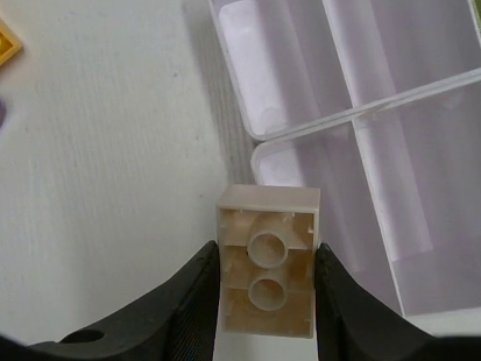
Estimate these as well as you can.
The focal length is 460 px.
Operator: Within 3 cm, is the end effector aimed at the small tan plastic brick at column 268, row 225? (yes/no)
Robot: Yes.
